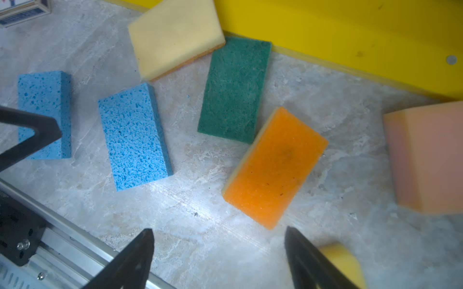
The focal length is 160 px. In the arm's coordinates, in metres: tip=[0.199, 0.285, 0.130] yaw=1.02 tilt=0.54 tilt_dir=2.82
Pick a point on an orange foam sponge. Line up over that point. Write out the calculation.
Orange foam sponge: at (266, 181)
Going straight down, the gripper lands at: (228, 196)
Error right in the picture ≈ 0.043 m
Error up in the picture ≈ 0.016 m
Picture right, in the arm's axes = (cos(yaw), sin(yaw)) = (cos(1.02), sin(1.02)) = (0.523, 0.852)
Picture up, in the arm's axes = (-sin(yaw), cos(yaw)) = (-0.852, 0.523)
Move = error right × picture right + error up × picture up = 0.043 × (0.523, 0.852) + 0.016 × (-0.852, 0.523) = (0.009, 0.045) m
Target = tip + move = (0.199, 0.285) + (0.009, 0.045) = (0.208, 0.330) m
Distance to move = √(0.009² + 0.045²) = 0.046 m
Already lined up (within 0.02 m)? 0.046 ≥ 0.02, so no
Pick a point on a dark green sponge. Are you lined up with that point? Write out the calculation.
Dark green sponge: at (238, 62)
Going straight down, the gripper lands at: (228, 196)
Error right in the picture ≈ 0.014 m
Error up in the picture ≈ 0.149 m
Picture right, in the arm's axes = (cos(yaw), sin(yaw)) = (cos(1.02), sin(1.02)) = (0.523, 0.852)
Picture up, in the arm's axes = (-sin(yaw), cos(yaw)) = (-0.852, 0.523)
Move = error right × picture right + error up × picture up = 0.014 × (0.523, 0.852) + 0.149 × (-0.852, 0.523) = (-0.120, 0.090) m
Target = tip + move = (0.199, 0.285) + (-0.120, 0.090) = (0.079, 0.375) m
Distance to move = √((-0.120)² + 0.090²) = 0.150 m
Lined up (within 0.02 m)? 0.150 ≥ 0.02, so no
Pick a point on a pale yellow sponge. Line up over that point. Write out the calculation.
Pale yellow sponge: at (176, 33)
Going straight down, the gripper lands at: (228, 196)
Error right in the picture ≈ -0.059 m
Error up in the picture ≈ 0.181 m
Picture right, in the arm's axes = (cos(yaw), sin(yaw)) = (cos(1.02), sin(1.02)) = (0.523, 0.852)
Picture up, in the arm's axes = (-sin(yaw), cos(yaw)) = (-0.852, 0.523)
Move = error right × picture right + error up × picture up = -0.059 × (0.523, 0.852) + 0.181 × (-0.852, 0.523) = (-0.185, 0.044) m
Target = tip + move = (0.199, 0.285) + (-0.185, 0.044) = (0.014, 0.329) m
Distance to move = √((-0.185)² + 0.044²) = 0.190 m
Already lined up (within 0.02 m)? 0.190 ≥ 0.02, so no
